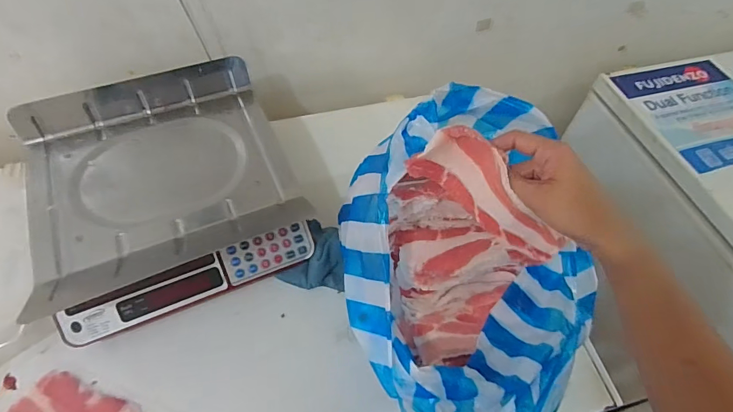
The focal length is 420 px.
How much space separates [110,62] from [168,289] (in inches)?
16.91

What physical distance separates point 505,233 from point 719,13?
3.454 ft

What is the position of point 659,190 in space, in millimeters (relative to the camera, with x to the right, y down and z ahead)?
(636, -34, 914)

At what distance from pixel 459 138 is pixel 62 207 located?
54.7cm

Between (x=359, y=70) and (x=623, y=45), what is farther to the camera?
(x=623, y=45)

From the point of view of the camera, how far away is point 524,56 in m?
0.96

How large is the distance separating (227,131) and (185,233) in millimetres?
189

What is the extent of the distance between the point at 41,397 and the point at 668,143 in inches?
46.03

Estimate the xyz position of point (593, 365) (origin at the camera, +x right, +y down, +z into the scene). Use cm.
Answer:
(33.2, 23.2, 61.5)

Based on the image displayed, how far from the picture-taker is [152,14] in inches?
27.08

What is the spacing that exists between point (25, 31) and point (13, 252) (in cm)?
34.2

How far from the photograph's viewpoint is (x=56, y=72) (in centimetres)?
72.3

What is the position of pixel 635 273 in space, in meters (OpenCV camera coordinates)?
(0.236, 0.059, 0.370)

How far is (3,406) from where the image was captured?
538 mm

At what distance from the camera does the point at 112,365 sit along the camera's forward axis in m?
0.57

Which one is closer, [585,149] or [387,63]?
[387,63]

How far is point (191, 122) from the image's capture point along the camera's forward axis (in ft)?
2.24

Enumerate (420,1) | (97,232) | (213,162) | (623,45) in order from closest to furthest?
(97,232) < (213,162) < (420,1) < (623,45)

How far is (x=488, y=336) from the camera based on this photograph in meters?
0.51

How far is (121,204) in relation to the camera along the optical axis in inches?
23.36

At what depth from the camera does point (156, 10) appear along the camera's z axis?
0.68m

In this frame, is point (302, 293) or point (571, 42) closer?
point (302, 293)

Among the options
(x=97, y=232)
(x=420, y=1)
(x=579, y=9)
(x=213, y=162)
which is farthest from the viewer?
(x=579, y=9)
